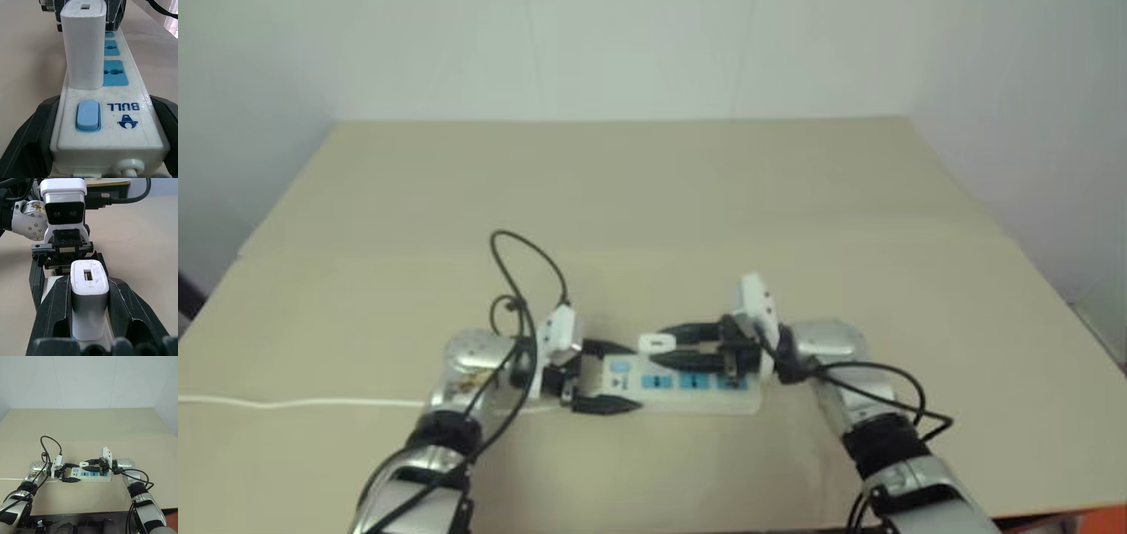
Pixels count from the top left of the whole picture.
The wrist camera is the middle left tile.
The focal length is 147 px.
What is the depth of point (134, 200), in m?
0.18
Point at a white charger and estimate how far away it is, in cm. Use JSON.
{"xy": [89, 300], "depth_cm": 8.2}
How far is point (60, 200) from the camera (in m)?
0.14
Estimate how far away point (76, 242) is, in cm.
16.5
